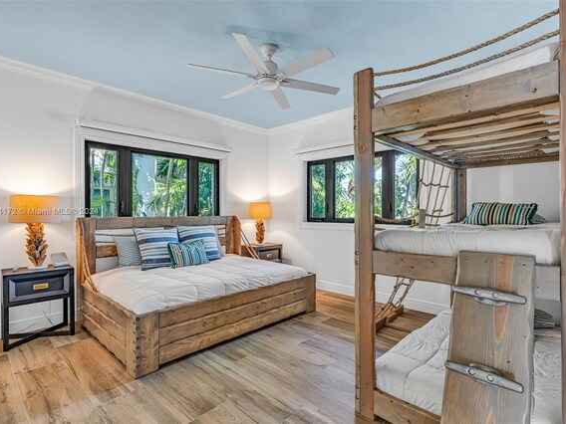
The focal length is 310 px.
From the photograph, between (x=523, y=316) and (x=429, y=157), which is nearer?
(x=523, y=316)

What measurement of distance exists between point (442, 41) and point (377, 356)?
8.40ft

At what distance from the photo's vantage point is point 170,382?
7.16ft

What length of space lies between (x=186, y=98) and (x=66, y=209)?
182cm

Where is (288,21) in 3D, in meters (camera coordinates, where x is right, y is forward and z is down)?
(0.04, 2.18, -1.35)

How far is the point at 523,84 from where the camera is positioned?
1.20 metres

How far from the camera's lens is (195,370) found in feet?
7.69

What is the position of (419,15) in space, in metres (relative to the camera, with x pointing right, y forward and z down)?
(0.92, 2.07, -1.33)

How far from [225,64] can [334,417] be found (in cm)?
289

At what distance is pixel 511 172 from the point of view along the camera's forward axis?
3.00 m

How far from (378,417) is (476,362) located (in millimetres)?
784

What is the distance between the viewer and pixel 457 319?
136 centimetres

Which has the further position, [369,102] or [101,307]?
[101,307]

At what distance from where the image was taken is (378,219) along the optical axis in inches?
144

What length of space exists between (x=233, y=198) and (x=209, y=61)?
7.74 feet

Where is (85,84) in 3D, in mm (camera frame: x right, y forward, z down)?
(-2122, 3376, -1377)

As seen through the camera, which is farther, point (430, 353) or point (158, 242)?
point (158, 242)

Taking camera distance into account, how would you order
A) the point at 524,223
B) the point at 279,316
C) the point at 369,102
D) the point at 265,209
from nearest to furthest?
the point at 369,102 < the point at 524,223 < the point at 279,316 < the point at 265,209

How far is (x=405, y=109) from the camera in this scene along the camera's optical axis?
154 centimetres

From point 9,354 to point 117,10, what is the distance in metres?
2.83

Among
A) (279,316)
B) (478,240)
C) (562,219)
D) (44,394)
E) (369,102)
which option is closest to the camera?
(562,219)

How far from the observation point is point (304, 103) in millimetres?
3916

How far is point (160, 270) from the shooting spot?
10.5ft
